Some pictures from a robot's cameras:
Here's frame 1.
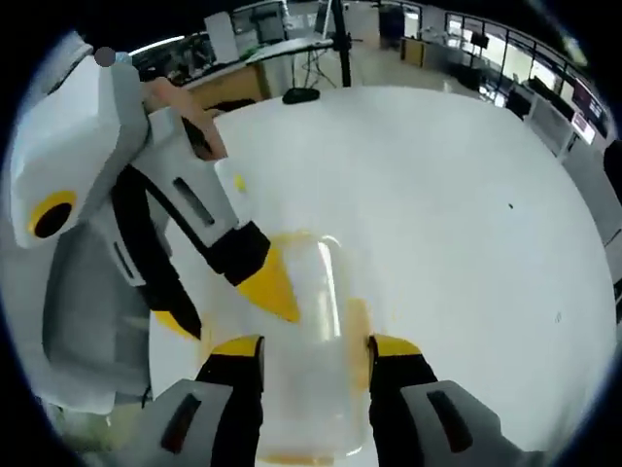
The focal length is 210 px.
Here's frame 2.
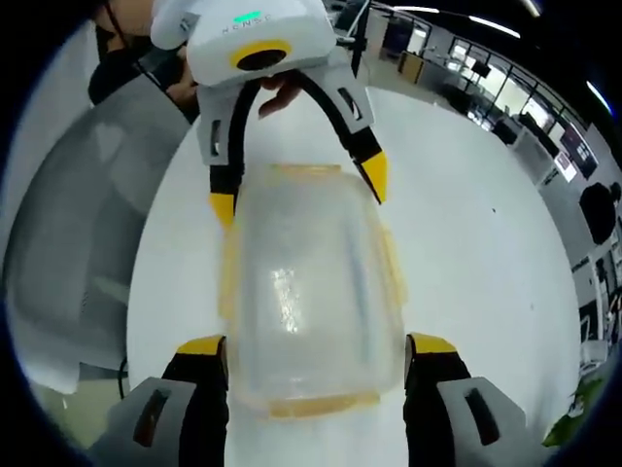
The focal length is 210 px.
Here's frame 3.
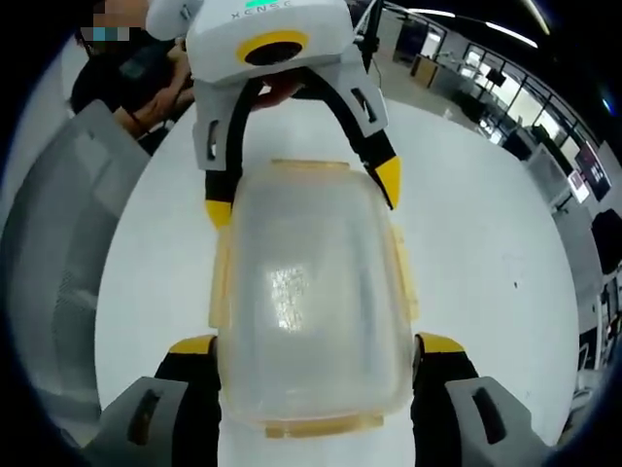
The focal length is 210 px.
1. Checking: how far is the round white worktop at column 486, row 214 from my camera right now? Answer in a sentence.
Looking through the camera, the round white worktop at column 486, row 214 is about 10.6 inches away.
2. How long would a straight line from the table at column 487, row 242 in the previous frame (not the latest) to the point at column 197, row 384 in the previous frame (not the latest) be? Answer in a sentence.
The direct distance between the table at column 487, row 242 in the previous frame (not the latest) and the point at column 197, row 384 in the previous frame (not the latest) works out to 15.4 inches.
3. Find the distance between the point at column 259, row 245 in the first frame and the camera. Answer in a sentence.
Looking through the camera, the point at column 259, row 245 in the first frame is about 3.7 inches away.
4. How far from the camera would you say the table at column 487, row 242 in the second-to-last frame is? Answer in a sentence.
The camera sees the table at column 487, row 242 in the second-to-last frame at a depth of 10.0 inches.
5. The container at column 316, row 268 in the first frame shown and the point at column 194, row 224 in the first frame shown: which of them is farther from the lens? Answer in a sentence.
Looking at the container at column 316, row 268 in the first frame shown and the point at column 194, row 224 in the first frame shown, the one further back is the container at column 316, row 268 in the first frame shown.
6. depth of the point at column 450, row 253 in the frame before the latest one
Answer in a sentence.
Seen from the camera, the point at column 450, row 253 in the frame before the latest one lies at a depth of 9.2 inches.
